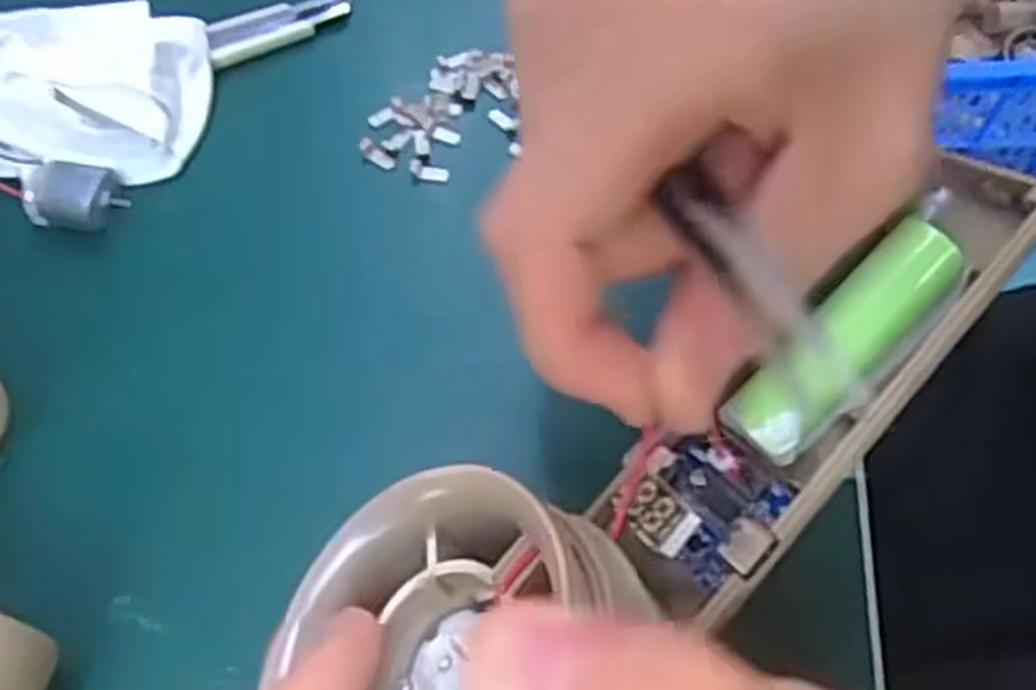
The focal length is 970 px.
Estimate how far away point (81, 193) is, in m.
0.28
